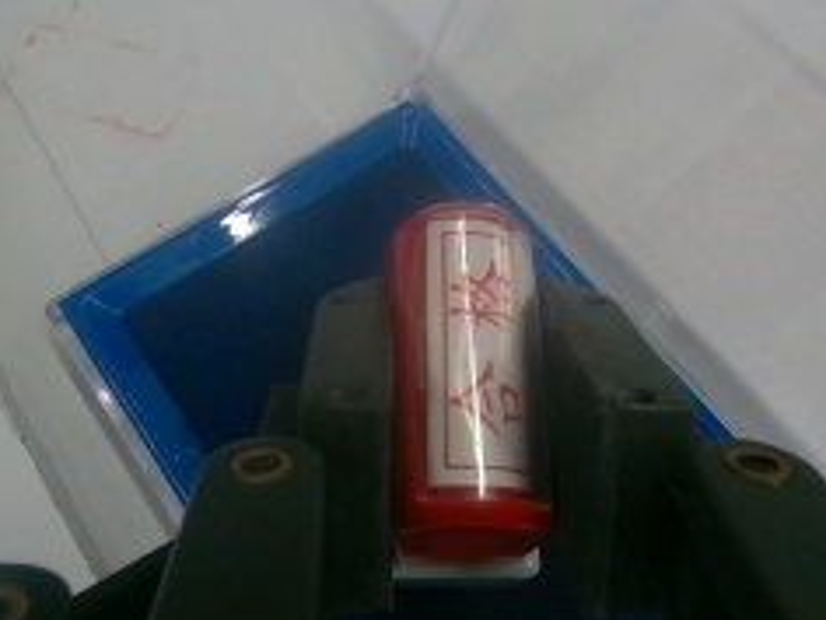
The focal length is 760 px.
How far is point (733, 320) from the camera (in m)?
0.16
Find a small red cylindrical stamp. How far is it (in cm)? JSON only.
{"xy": [460, 274], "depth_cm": 9.7}
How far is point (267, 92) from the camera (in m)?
0.18
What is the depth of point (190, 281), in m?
0.14
